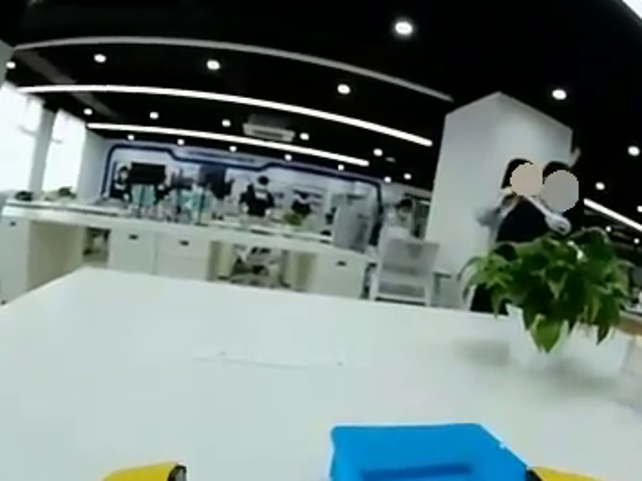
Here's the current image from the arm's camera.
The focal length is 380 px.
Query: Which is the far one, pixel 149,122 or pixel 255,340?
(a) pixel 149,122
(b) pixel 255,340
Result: (a) pixel 149,122
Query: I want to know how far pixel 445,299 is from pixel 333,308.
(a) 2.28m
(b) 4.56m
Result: (a) 2.28m
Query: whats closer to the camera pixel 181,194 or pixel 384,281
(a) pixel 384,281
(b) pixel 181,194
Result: (a) pixel 384,281
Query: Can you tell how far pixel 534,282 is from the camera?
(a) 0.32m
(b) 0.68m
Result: (b) 0.68m
